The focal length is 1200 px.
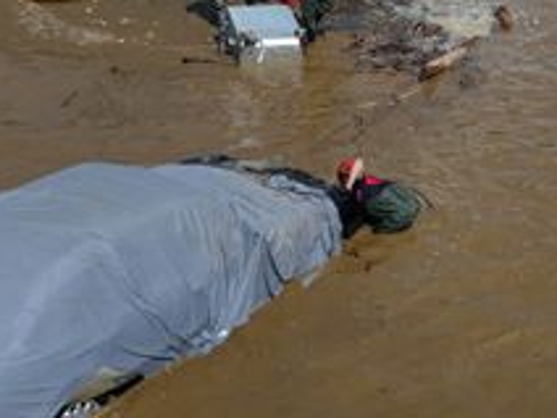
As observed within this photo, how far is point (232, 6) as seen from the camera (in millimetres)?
14658

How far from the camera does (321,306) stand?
987cm

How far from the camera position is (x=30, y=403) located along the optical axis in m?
7.86

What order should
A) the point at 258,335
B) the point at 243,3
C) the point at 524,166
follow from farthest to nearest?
the point at 243,3 → the point at 524,166 → the point at 258,335

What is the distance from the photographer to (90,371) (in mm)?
8208

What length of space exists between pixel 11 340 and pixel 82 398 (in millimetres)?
778

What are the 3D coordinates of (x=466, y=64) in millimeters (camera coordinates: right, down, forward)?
(2275, -1749, 14305)

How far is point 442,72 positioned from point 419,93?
617 mm

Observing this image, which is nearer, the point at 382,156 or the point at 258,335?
the point at 258,335

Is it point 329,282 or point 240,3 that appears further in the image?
point 240,3

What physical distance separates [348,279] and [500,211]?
1943 millimetres

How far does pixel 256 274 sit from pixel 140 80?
16.9 ft

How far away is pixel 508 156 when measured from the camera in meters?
12.3

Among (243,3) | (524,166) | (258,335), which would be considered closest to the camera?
(258,335)

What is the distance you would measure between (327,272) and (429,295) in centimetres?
90

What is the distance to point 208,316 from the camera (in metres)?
9.03

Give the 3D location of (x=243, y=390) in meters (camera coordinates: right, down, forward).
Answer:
(-0.25, 1.34, 8.95)

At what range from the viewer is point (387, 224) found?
10.7m

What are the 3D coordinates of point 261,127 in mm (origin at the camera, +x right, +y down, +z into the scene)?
(-178, -882, 12926)

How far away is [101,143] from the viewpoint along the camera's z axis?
12.5 metres

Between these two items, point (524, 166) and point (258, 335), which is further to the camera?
point (524, 166)

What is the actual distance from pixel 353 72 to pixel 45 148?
151 inches

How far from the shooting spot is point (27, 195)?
8889 millimetres
